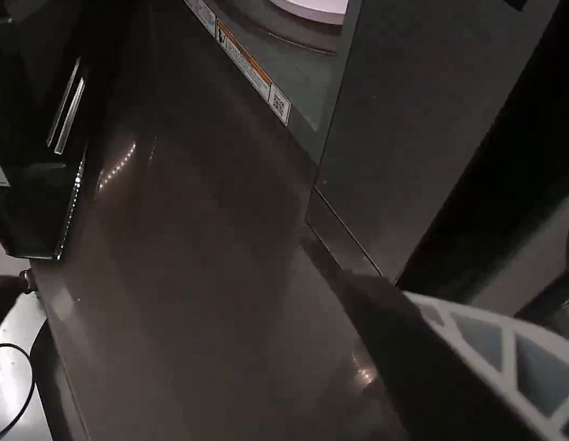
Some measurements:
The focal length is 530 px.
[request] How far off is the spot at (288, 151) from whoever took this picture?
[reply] It's roughly 45.7 centimeters from the lens.
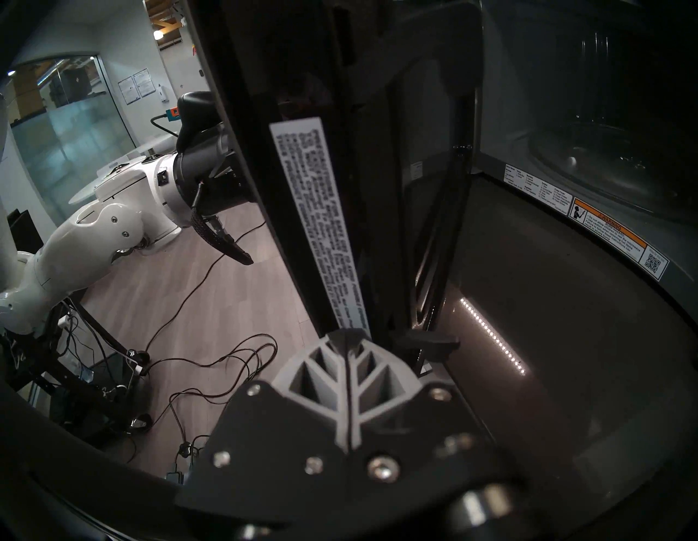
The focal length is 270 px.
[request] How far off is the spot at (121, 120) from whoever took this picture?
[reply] It's roughly 347.7 centimeters from the lens.
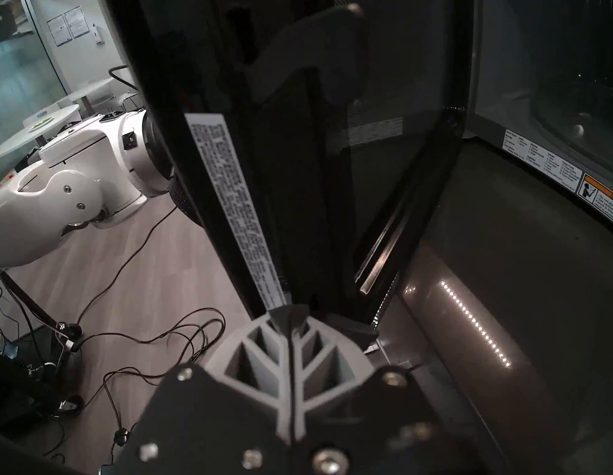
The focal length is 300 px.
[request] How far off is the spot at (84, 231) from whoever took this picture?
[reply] It's roughly 211.3 centimeters from the lens.
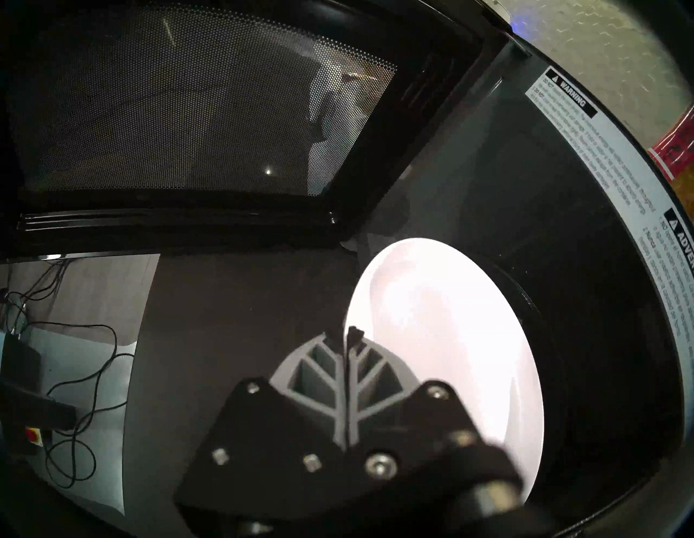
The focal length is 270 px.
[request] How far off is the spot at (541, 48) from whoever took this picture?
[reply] It's roughly 14.4 centimeters from the lens.
